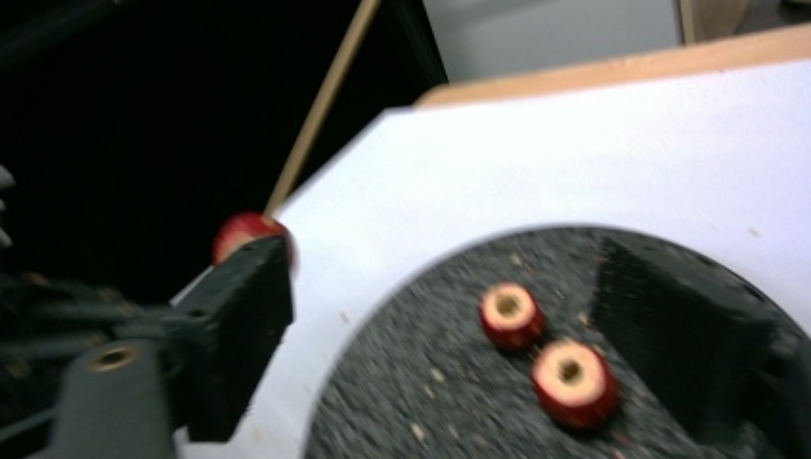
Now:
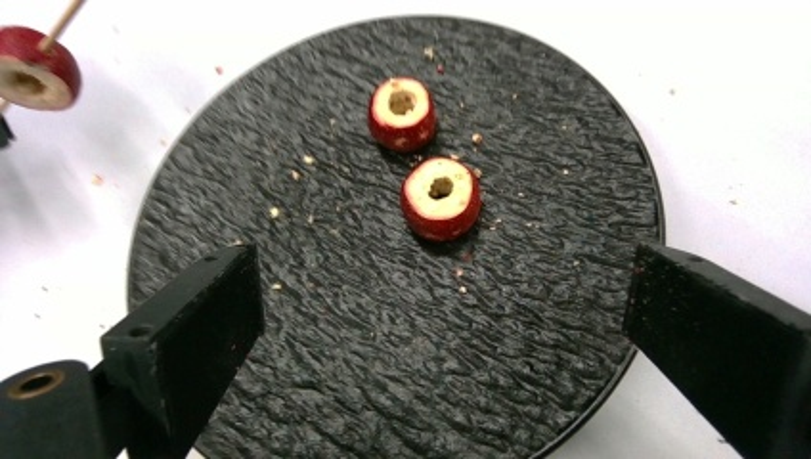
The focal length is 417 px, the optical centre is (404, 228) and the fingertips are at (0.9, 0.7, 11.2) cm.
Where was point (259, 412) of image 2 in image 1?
out of view
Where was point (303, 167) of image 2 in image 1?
[436, 385]
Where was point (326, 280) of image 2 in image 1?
out of view
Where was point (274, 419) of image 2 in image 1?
out of view
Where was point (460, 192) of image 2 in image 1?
[589, 370]
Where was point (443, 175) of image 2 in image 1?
[565, 357]
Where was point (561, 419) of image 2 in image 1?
out of view
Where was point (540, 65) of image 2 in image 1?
[617, 245]
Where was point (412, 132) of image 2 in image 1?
[526, 329]
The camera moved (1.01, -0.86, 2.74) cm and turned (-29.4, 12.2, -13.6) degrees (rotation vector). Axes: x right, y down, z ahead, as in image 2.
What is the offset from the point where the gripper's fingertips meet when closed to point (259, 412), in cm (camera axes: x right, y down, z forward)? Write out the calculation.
Same point in image 1: out of view, so can't triangulate
Depth by eye ≈ 14.1 cm
Right of the camera = (x − centre x) × depth / focal length = (259 − 404) × 14.1 / 417 = -4.9 cm
Down from the camera = (y − centre y) × depth / focal length = (412 − 228) × 14.1 / 417 = 6.2 cm
From the fingertips = (right, down, depth) − fingertips = (-4.9, 6.2, 14.1) − (0.9, 0.7, 11.2) = (-5.8, 5.5, 2.9) cm
Between the fingers? no
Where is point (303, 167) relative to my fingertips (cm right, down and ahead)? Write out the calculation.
Same point in image 1: (436, 385)
Lens distortion: small
Corrected for the turn = (436, 385) rotated by (29.4, -12.2, 13.6) degrees = (335, 158)
Shift in x = 335 − 303 = 32 px
Pixels from centre = 335 − 404 = -69 px
Depth = (focal length × move right − pixels from centre × move ahead) / shift = (417 × 1.01 − (-69) × 2.74) / 32 = (421.17 − (-189.06)) / 32 = 610.23 / 32 = 19.1 cm
Right of the camera = (x − centre x) × depth / focal length = (303 − 404) × 19.1 / 417 = -4.6 cm
Down from the camera = (y − centre y) × depth / focal length = (167 − 228) × 19.1 / 417 = -2.8 cm
From the fingertips = (right, down, depth) − fingertips = (-4.6, -2.8, 19.1) − (0.9, 0.7, 11.2) = (-5.5, -3.5, 7.9) cm
Between the fingers? no
